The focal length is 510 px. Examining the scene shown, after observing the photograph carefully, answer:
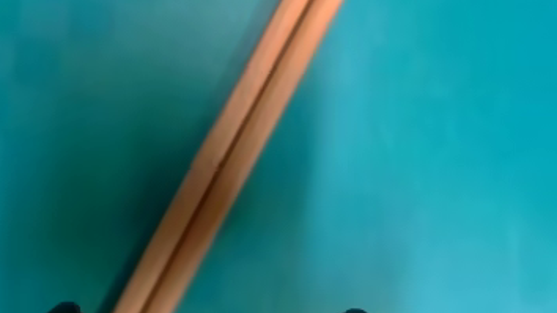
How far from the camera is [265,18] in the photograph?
0.132 m

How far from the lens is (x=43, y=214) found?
0.131m

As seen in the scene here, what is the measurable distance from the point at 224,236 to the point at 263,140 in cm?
2.8

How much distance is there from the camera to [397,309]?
0.476 ft

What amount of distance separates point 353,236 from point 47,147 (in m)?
0.085

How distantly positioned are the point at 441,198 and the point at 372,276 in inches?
1.09

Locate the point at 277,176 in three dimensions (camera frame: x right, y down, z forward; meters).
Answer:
(-0.001, 0.005, 0.137)

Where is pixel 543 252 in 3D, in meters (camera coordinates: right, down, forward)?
(0.071, 0.026, 0.148)

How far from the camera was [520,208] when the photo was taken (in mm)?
146

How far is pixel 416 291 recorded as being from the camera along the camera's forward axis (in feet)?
0.477

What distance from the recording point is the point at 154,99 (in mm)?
131

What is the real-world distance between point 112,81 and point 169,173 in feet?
0.094

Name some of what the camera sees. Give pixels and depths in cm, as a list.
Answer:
- chopsticks [250, 123]: 13.4 cm
- teal tray [496, 180]: 14.4 cm

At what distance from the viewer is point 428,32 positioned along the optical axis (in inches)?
5.40

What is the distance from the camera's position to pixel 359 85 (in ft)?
0.449
